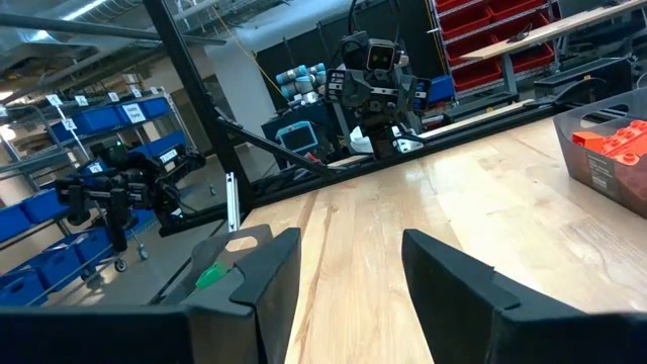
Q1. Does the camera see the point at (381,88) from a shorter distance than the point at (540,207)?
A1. nope

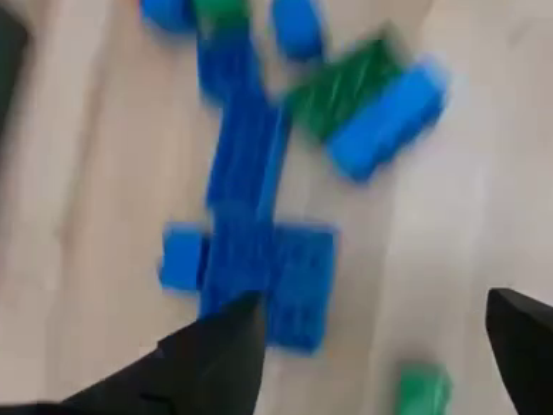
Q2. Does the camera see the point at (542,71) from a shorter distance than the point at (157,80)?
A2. yep

